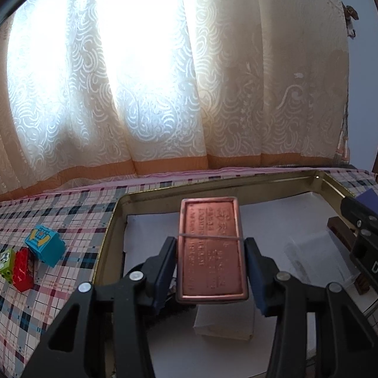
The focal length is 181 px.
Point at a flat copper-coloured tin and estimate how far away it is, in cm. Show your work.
Location: (211, 248)
Edges: (177, 252), (243, 248)
Size in pixels = sqrt((243 - 177)^2 + (252 - 248)^2) = 66 px
Physical size ≈ 4.0 cm
Depth = focal length * physical size / size in pixels = 181 * 4.0 / 66 = 11.0 cm
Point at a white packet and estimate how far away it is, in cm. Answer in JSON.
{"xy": [223, 324], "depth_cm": 9.8}
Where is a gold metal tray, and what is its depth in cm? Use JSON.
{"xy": [215, 188], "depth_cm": 22.2}
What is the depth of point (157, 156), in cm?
31.7
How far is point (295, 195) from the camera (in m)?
0.252
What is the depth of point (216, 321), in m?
0.100
